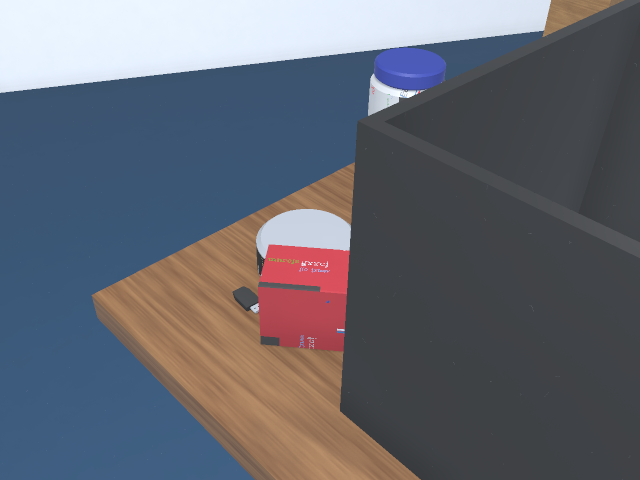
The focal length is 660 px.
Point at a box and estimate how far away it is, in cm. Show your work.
Location: (303, 297)
Opposite edges: (298, 347), (306, 247)
Size in pixels = sqrt((306 - 298)**2 + (347 - 247)**2) = 100 px
Physical size ~ 7.5 cm
Distance from the camera = focal length * physical size / size in pixels = 660 * 7.5 / 100 = 49.5 cm
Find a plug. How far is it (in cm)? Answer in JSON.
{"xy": [247, 299], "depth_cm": 52.6}
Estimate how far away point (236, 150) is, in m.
2.402
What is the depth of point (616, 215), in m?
0.559
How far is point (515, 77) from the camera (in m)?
0.385
